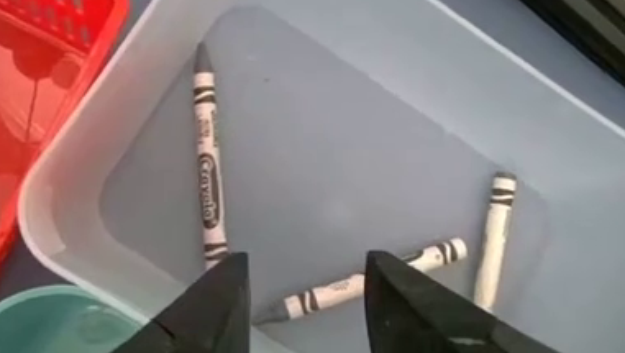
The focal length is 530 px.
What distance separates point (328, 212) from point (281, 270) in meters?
0.030

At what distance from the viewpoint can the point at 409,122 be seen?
224mm

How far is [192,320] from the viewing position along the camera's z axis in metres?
0.069

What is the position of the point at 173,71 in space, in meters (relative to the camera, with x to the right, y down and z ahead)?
(-0.054, -0.041, 0.202)

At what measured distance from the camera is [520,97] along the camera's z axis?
180 mm

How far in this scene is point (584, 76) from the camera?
0.241m

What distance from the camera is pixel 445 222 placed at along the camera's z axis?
0.739 ft

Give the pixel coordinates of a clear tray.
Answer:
[593,166]

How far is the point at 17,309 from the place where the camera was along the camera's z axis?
0.145 metres

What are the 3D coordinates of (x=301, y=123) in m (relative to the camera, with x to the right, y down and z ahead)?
(-0.005, -0.021, 0.215)

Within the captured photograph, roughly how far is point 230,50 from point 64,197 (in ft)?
0.284

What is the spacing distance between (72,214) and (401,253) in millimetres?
127

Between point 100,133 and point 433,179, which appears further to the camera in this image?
point 433,179

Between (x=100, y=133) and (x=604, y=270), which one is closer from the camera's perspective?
(x=100, y=133)

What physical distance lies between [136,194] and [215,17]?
0.076 meters

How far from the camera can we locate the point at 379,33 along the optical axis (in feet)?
0.634

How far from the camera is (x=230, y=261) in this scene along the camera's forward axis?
3.59 inches

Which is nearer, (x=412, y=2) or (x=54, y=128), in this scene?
(x=54, y=128)
